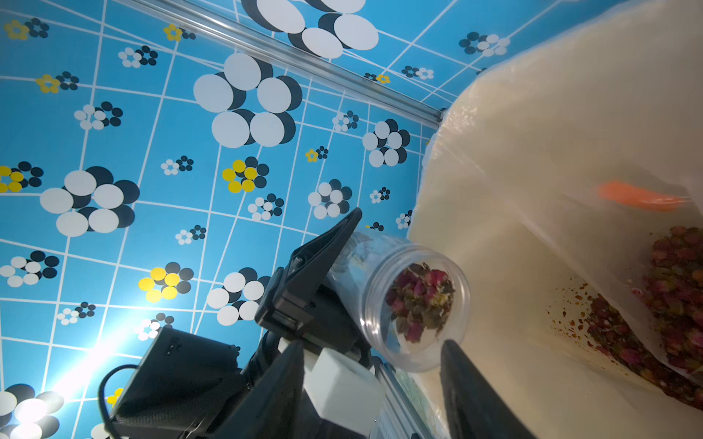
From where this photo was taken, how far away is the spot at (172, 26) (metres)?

Roughly 0.521m.

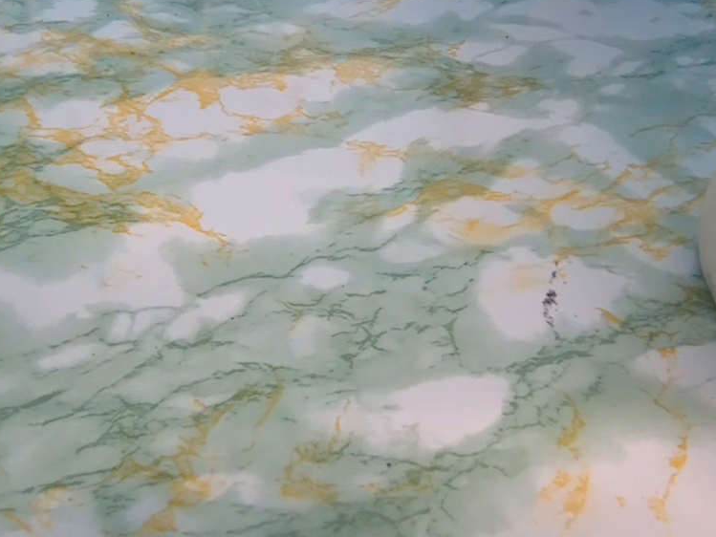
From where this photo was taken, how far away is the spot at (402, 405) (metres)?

Roughly 0.208m.

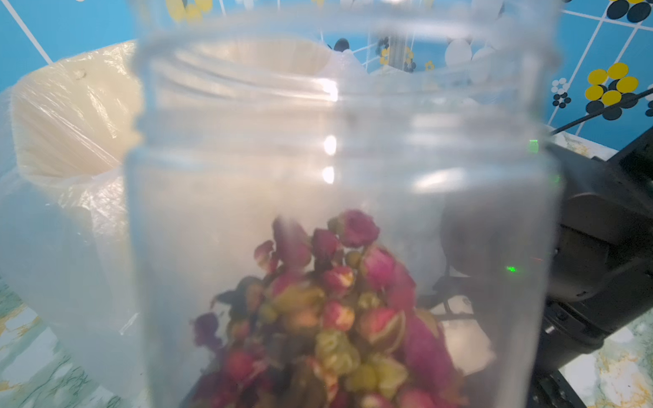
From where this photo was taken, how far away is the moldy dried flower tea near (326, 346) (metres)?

Roughly 0.094m.

